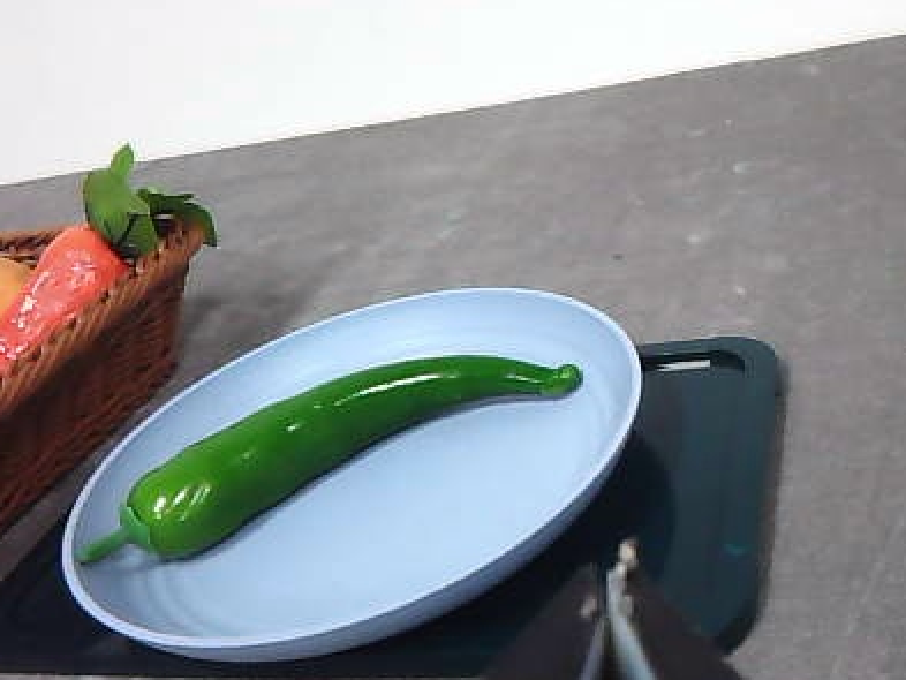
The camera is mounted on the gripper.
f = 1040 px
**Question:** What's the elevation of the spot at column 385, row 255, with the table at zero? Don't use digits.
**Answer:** zero inches

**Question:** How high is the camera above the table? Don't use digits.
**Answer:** eight inches

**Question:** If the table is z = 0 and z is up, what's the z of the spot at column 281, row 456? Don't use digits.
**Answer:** one inch

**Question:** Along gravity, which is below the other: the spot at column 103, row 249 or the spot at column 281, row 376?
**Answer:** the spot at column 281, row 376

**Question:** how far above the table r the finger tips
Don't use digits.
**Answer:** five inches

